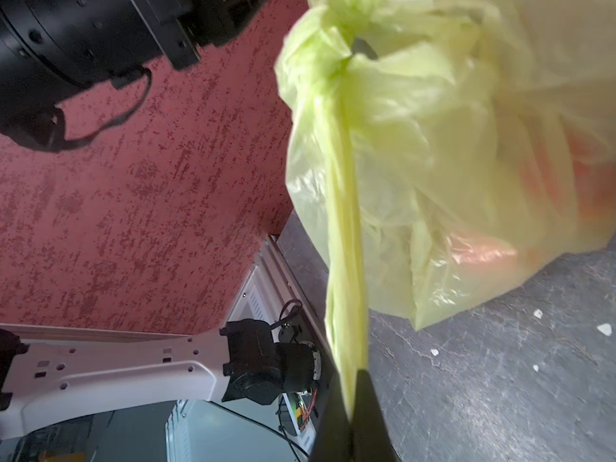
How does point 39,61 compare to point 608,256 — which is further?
point 608,256

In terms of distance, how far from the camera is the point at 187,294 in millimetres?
742

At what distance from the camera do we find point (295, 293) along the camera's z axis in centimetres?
59.5

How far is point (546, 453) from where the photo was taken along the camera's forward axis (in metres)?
0.252

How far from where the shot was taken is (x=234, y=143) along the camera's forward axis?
61.9 centimetres

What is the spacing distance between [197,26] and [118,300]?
64.9 cm

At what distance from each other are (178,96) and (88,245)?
0.971 ft

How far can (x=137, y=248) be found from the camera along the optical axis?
2.130 feet

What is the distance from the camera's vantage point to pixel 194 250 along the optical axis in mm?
696

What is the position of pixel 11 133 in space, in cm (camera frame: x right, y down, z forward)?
(-15.8, -5.0, 18.9)

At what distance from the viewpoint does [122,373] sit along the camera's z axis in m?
0.362

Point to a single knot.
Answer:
(337, 40)

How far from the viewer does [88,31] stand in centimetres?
15.8

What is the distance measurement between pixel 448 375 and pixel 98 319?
0.662 metres

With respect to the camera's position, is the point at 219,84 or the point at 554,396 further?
the point at 219,84

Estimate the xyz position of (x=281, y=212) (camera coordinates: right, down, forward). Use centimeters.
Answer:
(-5.6, -4.0, 73.3)

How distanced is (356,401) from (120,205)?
0.625 metres

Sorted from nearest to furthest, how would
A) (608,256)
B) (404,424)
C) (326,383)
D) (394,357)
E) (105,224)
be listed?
(608,256)
(404,424)
(394,357)
(326,383)
(105,224)
